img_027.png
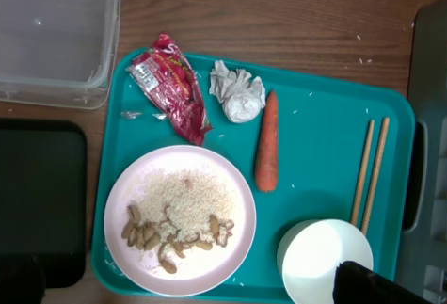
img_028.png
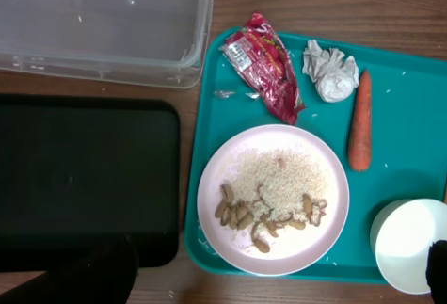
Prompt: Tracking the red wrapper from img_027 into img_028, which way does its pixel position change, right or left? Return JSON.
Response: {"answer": "right"}

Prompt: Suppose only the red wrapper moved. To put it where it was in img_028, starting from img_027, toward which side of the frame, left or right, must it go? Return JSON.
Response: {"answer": "right"}

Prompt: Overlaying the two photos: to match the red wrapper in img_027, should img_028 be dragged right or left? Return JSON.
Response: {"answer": "left"}

